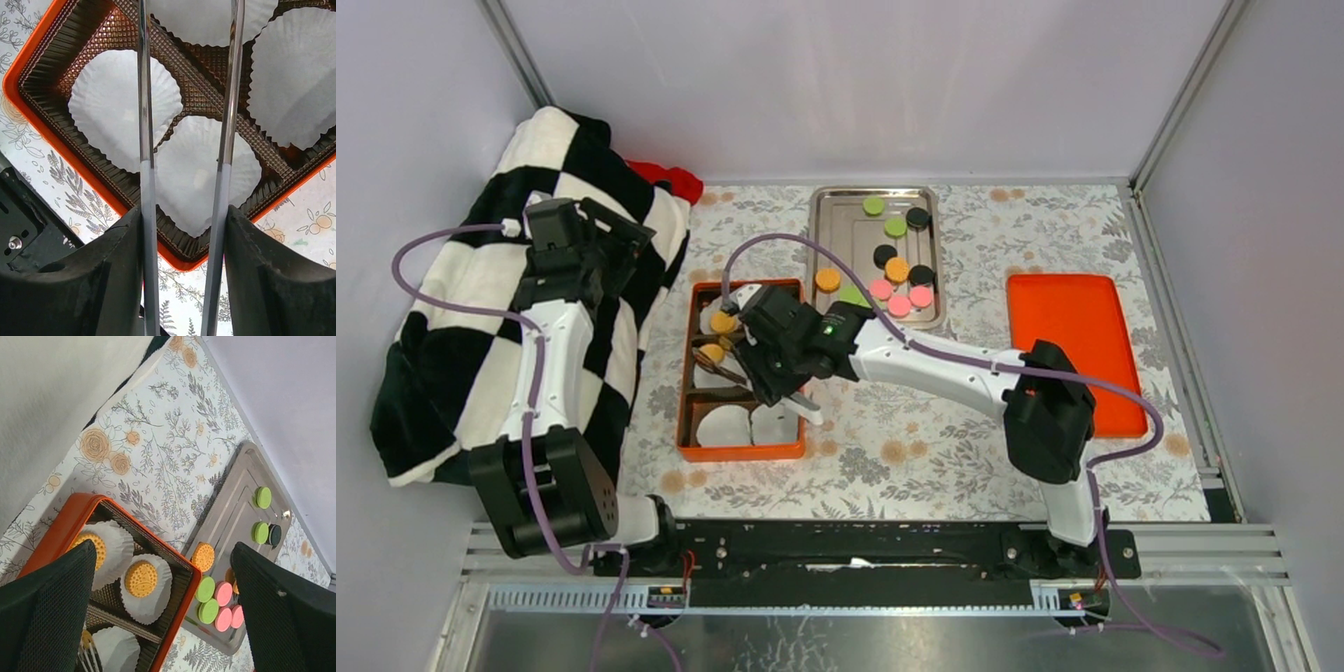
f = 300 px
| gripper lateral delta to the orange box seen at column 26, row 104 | Left by 12 cm |
